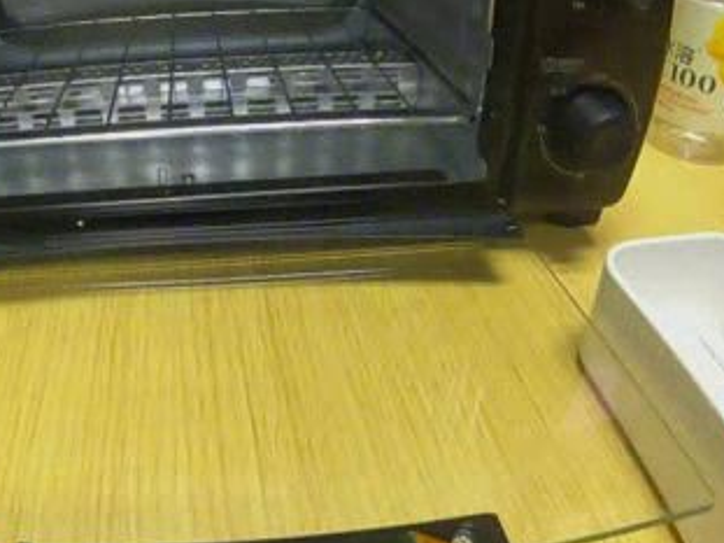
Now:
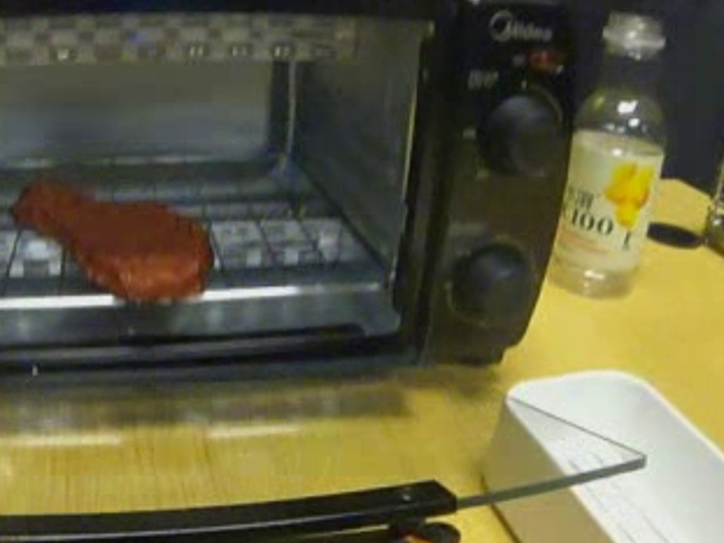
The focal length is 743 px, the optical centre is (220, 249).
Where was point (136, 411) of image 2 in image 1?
[193, 271]
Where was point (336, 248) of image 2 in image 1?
[416, 91]
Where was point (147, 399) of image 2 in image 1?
[206, 259]
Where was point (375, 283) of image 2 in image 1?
[460, 125]
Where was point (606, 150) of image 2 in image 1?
[707, 2]
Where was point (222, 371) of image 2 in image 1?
[289, 227]
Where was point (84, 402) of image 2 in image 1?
[137, 263]
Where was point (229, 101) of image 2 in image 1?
out of view
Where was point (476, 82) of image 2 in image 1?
out of view
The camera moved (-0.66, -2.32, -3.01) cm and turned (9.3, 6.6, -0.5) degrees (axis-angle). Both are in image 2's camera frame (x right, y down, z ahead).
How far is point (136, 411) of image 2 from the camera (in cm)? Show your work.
In image 1: (193, 271)
Lens distortion: too large to triangulate
Depth by eye ≈ 31.8 cm
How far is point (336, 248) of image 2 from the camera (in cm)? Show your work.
In image 1: (416, 91)
Lens distortion: too large to triangulate
Depth by eye ≈ 37.6 cm
